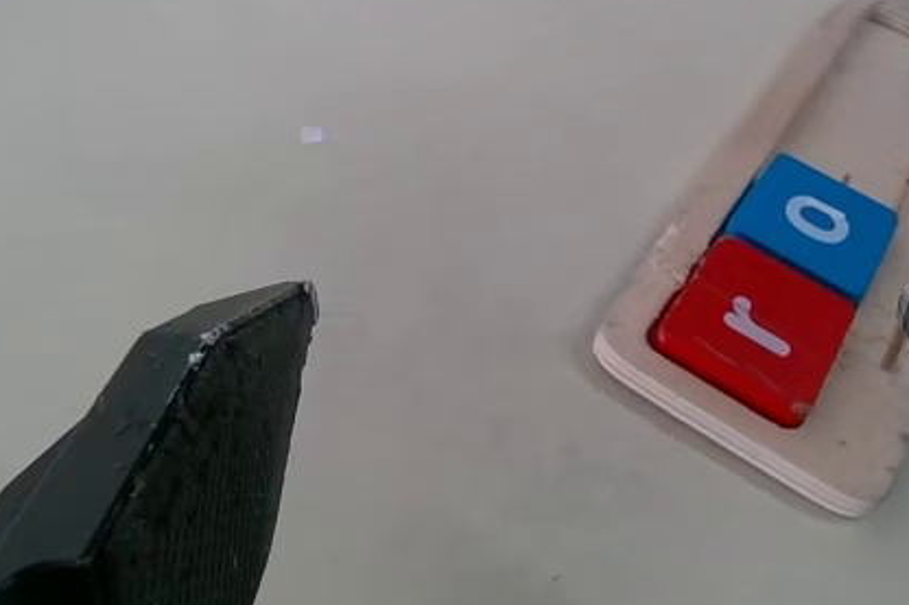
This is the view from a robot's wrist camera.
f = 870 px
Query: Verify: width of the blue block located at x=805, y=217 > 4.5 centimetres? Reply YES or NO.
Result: NO.
